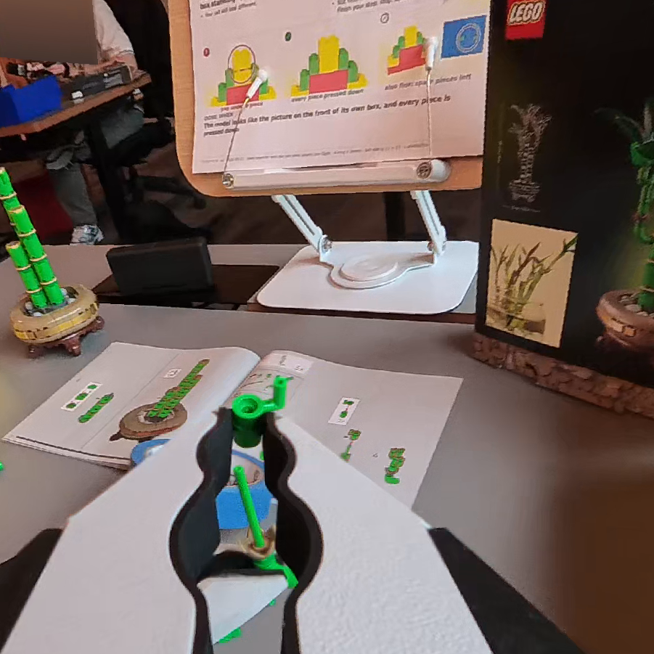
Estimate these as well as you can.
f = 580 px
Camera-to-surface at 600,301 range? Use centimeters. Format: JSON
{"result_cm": 42.8}
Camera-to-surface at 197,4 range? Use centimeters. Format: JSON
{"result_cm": 60.9}
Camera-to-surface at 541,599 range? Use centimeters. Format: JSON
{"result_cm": 31.0}
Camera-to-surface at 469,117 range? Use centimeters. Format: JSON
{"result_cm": 52.0}
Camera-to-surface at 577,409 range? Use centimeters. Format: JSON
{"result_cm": 45.1}
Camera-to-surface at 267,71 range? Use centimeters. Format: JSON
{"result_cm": 58.9}
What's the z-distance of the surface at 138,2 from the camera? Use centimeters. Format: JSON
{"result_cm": 309.1}
